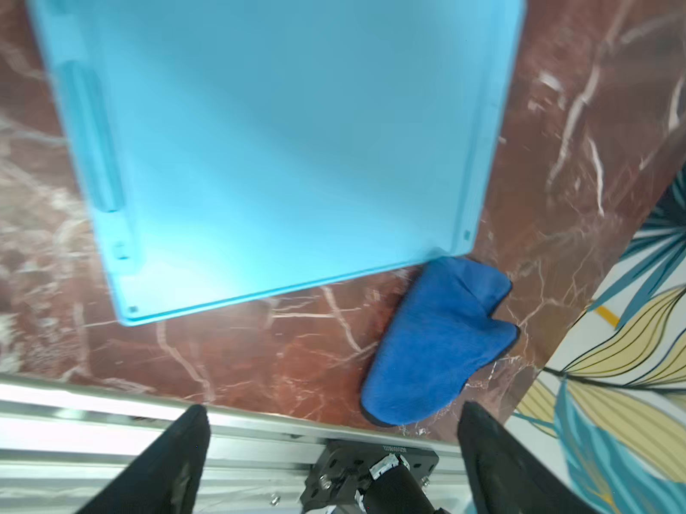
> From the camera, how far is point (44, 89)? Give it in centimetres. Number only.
12.2
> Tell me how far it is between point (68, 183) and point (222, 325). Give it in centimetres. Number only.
11.3
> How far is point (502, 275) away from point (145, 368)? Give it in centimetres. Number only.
33.6
